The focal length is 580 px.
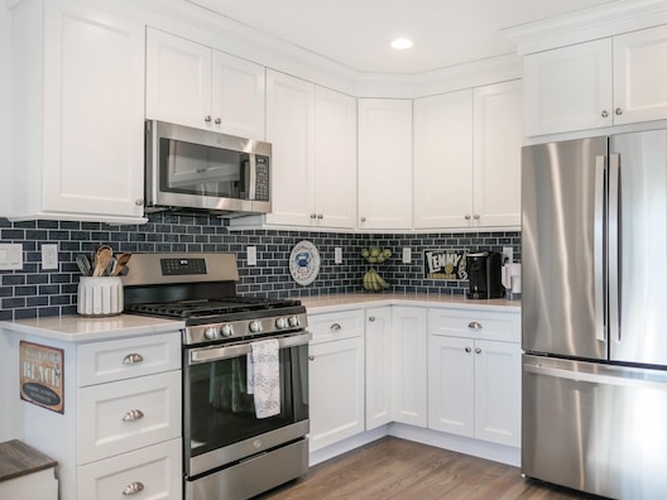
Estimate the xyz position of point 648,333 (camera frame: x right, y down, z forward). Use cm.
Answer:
(145, 39, 263)

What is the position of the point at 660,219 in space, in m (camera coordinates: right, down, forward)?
(1.49, -0.14, 2.59)

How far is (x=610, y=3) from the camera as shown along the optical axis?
2.74 meters

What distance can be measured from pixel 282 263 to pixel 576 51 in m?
2.16

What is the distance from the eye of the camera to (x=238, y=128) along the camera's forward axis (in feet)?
10.4

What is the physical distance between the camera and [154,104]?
279 cm

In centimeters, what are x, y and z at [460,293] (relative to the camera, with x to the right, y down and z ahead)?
(90, 31, 410)

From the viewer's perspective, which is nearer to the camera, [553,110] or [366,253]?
[553,110]

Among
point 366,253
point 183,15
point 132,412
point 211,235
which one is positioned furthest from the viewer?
point 366,253

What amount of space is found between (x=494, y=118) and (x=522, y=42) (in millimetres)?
593

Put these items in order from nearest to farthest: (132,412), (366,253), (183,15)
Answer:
(132,412)
(183,15)
(366,253)

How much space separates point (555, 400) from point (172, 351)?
190 centimetres

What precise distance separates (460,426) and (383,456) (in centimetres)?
50

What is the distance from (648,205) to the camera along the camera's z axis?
8.60 ft

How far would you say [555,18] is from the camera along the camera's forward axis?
293 centimetres

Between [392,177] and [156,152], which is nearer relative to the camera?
[156,152]

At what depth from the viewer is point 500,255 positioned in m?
3.76

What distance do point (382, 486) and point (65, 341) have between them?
1.74 m

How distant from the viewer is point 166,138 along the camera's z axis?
279cm

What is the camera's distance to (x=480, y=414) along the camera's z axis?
132 inches

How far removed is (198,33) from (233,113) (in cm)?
43

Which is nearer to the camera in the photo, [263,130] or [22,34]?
[22,34]

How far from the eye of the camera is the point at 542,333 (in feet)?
9.74
